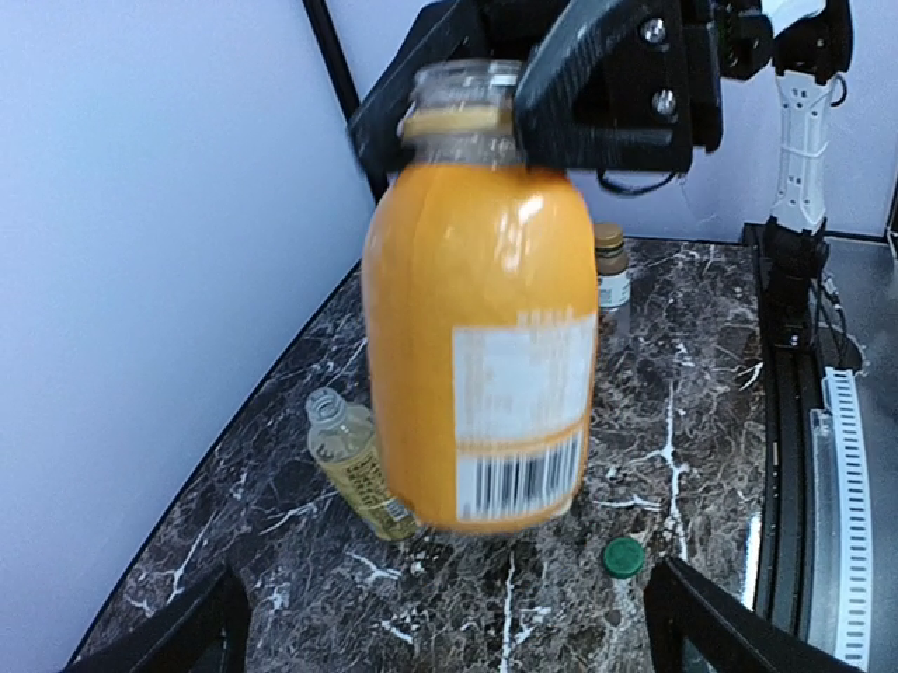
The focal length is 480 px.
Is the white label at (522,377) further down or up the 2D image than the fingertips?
up
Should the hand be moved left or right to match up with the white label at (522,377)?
right
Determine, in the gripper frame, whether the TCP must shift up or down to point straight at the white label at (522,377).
up
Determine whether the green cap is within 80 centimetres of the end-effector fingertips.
yes
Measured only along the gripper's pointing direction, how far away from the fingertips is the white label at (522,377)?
about 3.3 centimetres
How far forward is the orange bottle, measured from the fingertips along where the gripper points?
about 3.7 centimetres
